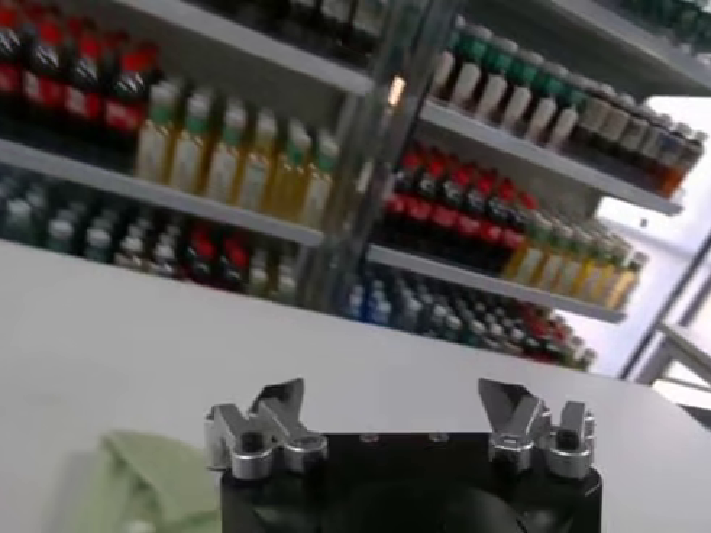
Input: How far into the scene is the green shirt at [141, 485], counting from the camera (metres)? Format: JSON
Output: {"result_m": 0.315}
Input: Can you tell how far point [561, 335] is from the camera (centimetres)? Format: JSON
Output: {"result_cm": 146.5}
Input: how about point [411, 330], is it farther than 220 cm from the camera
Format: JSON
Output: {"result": false}
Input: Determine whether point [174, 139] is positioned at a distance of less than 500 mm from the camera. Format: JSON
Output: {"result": false}
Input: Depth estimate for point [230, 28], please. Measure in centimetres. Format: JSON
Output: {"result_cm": 93.1}
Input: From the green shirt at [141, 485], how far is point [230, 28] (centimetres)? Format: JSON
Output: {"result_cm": 86.8}
